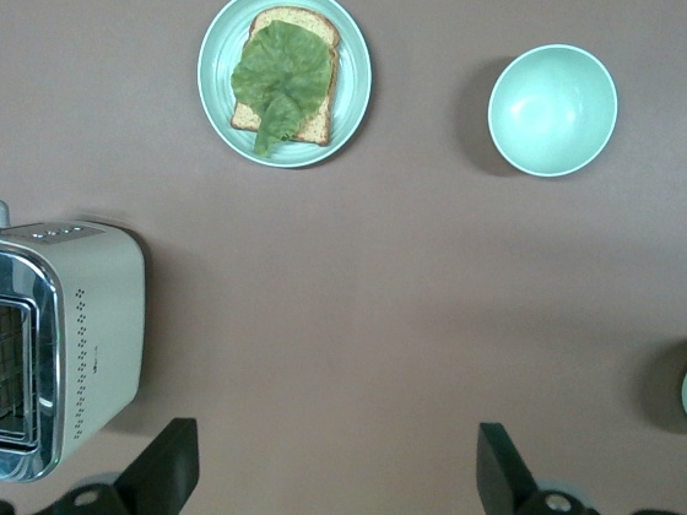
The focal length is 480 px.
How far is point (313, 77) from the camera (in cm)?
53.0
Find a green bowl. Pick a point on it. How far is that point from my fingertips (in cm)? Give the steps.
Where the fingertips would meet: at (338, 448), depth: about 16.4 cm
Green bowl: at (553, 101), depth: about 54.2 cm
Ahead = object depth - fingertip depth = 54.2 - 16.4 = 37.8 cm
Right of the fingertips: about 22.3 cm
Down from the fingertips: about -25.5 cm
Straight-line distance = sqrt(ahead^2 + right^2 + down^2) = sqrt(37.8^2 + 22.3^2 + (-25.5)^2) = 50.8 cm
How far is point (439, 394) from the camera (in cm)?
62.9
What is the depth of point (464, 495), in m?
0.658
